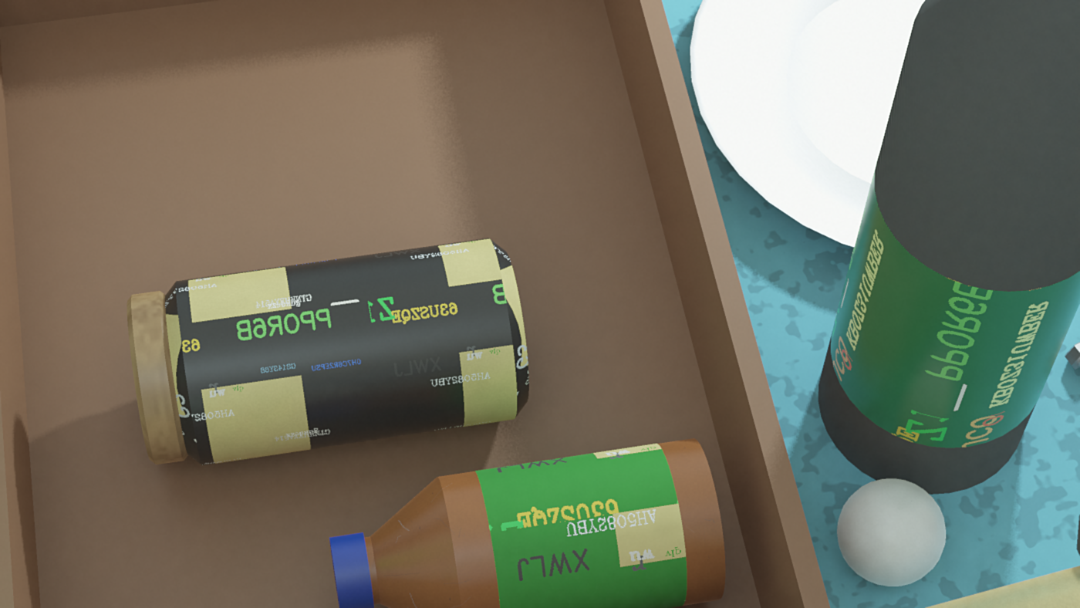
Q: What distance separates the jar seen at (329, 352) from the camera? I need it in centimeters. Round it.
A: 86 cm
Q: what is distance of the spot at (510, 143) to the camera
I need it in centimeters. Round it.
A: 101 cm
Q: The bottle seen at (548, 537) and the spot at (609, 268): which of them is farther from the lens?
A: the spot at (609, 268)
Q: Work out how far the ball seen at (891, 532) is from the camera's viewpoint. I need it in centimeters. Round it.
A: 86 cm
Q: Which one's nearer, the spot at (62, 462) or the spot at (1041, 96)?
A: the spot at (1041, 96)
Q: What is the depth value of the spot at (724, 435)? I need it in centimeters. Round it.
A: 91 cm
